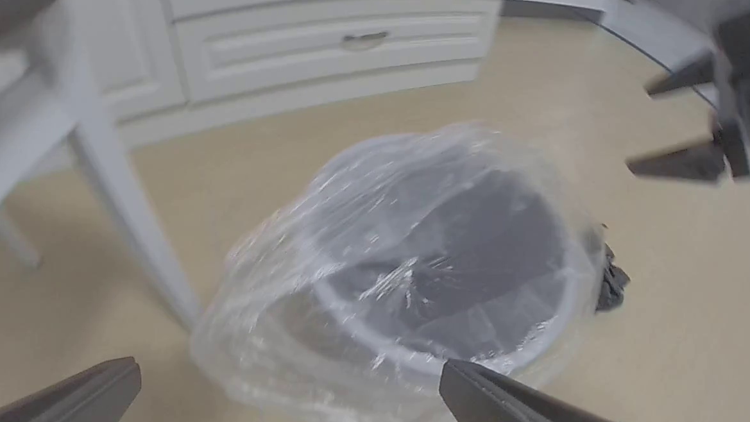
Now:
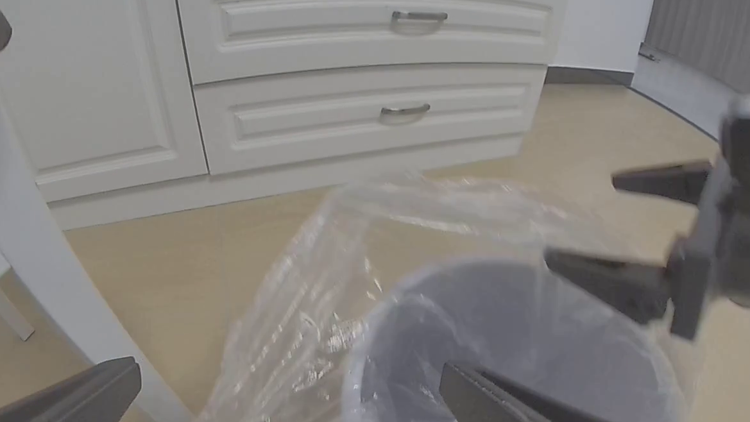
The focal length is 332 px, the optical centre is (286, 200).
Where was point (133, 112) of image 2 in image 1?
[117, 49]
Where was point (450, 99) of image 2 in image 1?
[408, 26]
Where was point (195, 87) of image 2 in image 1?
[173, 22]
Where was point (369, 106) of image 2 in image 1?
[332, 33]
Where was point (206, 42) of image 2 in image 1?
out of view
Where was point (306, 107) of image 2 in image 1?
[275, 35]
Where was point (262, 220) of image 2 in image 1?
[240, 141]
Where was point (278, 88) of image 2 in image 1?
[249, 19]
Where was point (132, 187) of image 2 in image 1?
[119, 120]
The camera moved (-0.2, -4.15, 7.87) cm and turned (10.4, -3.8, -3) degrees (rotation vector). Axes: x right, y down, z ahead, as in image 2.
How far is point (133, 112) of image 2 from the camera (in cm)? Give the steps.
Match in image 1: (117, 49)
Lens distortion: too large to triangulate
Depth ≈ 52.5 cm
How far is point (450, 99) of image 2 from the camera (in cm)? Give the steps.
Match in image 1: (408, 26)
Lens distortion: too large to triangulate
Depth ≈ 63.7 cm
